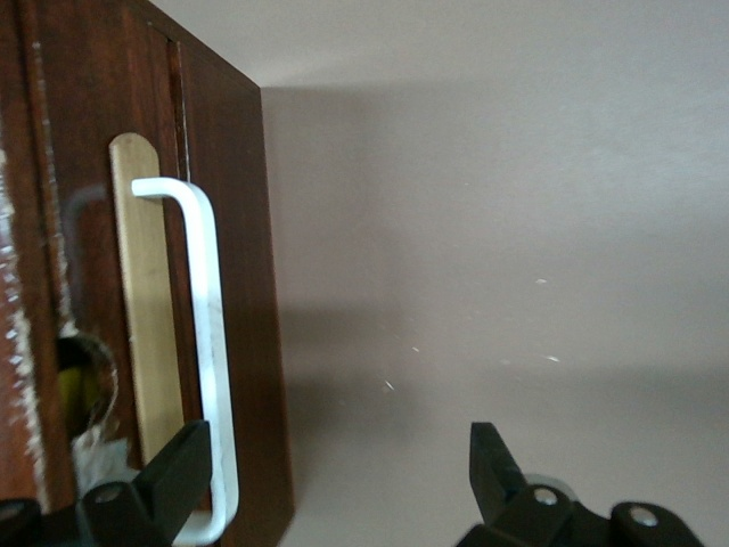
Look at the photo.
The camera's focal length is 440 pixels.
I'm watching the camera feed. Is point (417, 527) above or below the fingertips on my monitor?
below
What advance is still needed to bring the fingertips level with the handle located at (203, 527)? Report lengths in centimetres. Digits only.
2.9
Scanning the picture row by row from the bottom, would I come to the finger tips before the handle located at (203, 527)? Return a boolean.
false
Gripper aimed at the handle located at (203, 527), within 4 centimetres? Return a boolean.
false
